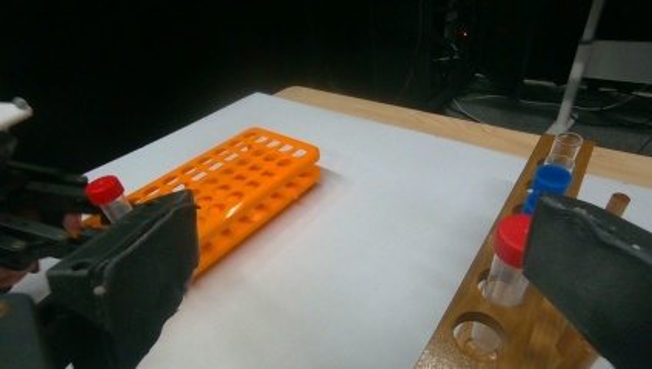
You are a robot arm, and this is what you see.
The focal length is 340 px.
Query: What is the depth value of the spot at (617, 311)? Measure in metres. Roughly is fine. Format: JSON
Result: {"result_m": 0.06}
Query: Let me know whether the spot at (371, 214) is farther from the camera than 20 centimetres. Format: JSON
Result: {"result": true}
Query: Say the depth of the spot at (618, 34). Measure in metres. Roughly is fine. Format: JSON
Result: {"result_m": 1.40}
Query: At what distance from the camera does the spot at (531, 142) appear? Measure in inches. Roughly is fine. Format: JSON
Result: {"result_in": 17}
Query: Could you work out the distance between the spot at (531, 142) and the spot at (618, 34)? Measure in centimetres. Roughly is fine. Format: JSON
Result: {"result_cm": 147}
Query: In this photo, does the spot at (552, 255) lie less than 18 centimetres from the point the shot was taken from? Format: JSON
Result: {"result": true}
